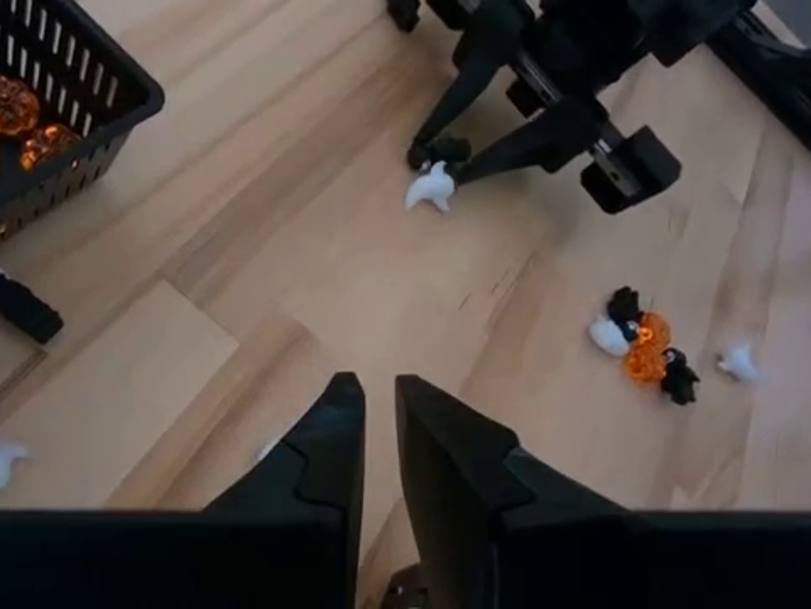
**To slide the orange rounded decoration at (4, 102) toward the centre of the photo, which side of it should you push on, right or left?**
left

**Poking the orange rounded decoration so it moves away from the image's vertical centre line: right or left side?**
right

